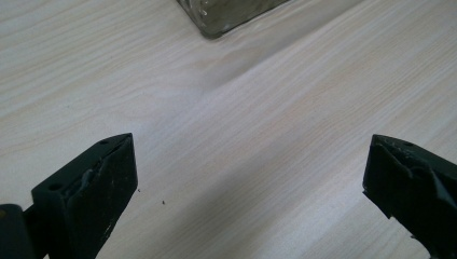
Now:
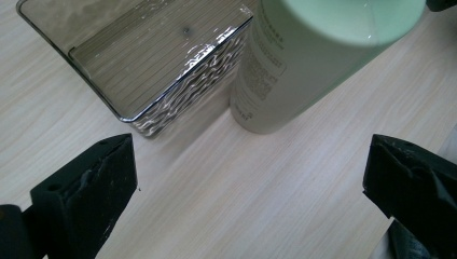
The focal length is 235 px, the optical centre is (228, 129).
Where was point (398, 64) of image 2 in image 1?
out of view
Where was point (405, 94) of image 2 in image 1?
out of view
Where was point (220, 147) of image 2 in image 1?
[307, 70]
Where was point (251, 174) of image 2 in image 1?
[350, 114]
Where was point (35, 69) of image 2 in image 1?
out of view
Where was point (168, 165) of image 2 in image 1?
[231, 78]
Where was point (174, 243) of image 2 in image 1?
[222, 186]
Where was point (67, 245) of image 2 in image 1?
on the gripper
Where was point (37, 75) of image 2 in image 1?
out of view
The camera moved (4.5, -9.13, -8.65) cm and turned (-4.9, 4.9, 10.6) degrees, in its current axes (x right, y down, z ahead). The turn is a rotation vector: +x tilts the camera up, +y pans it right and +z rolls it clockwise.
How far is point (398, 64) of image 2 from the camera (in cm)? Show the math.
Same point in image 1: out of view, so can't triangulate
Depth by eye ~ 32.4 cm
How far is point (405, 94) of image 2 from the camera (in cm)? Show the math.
Same point in image 1: out of view, so can't triangulate
Depth by eye ~ 31.3 cm
